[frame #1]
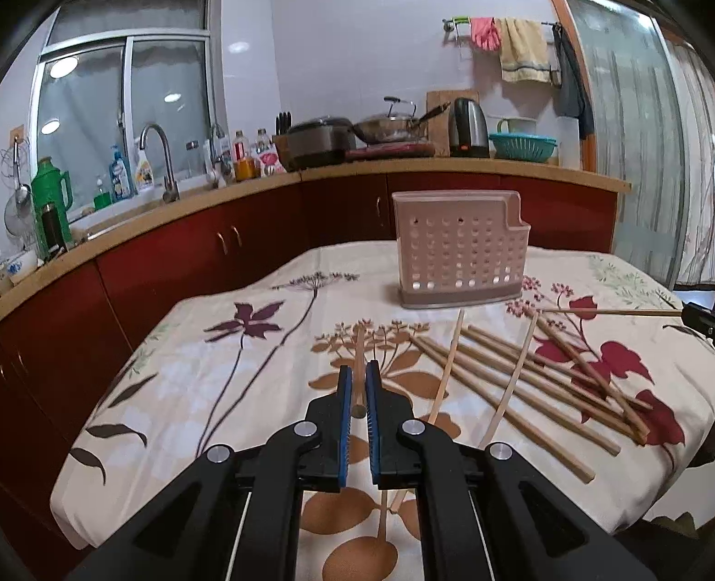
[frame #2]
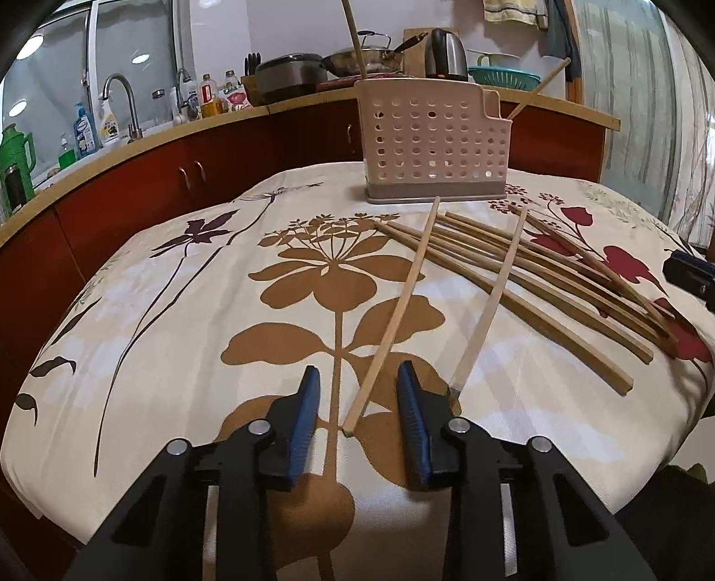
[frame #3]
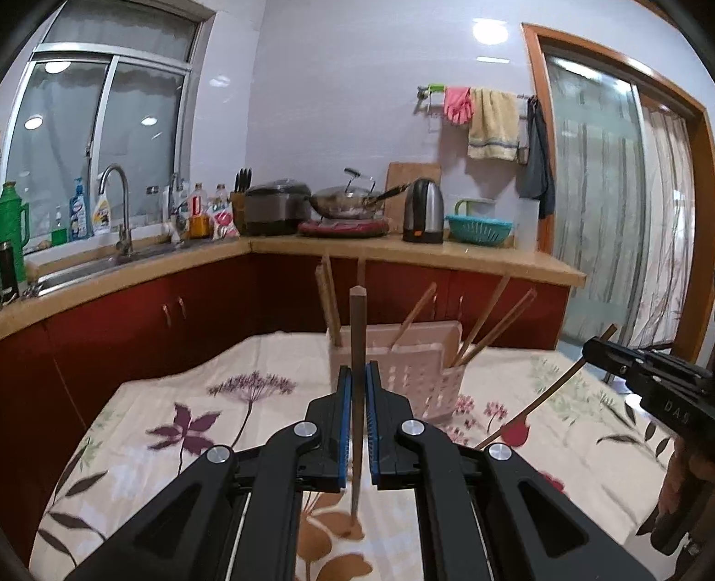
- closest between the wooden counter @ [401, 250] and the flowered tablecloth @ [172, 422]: The flowered tablecloth
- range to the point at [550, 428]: 0.337 meters
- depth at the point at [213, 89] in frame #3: 1.178 meters
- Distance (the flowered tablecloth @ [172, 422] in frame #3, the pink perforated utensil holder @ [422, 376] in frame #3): 0.389 meters
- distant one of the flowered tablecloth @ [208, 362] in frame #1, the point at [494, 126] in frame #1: The point at [494, 126] in frame #1
